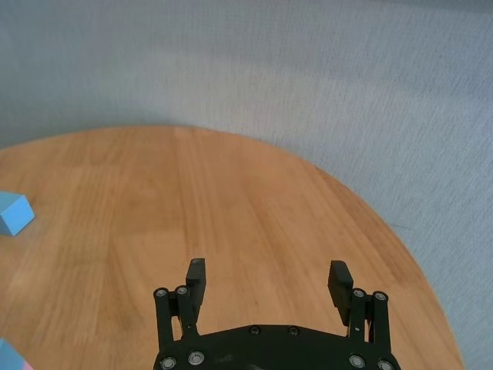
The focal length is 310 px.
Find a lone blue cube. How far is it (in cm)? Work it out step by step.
Pixel: (14, 213)
Opposite edges: (17, 193), (17, 234)
Apparent span = 234 - 193 = 41 px
Physical span ~ 4.2 cm
Distance from the camera = focal length * physical span / apparent span = 310 * 4.2 / 41 = 31.8 cm
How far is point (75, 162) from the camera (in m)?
0.410
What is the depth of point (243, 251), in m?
0.310
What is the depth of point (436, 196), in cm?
47.2
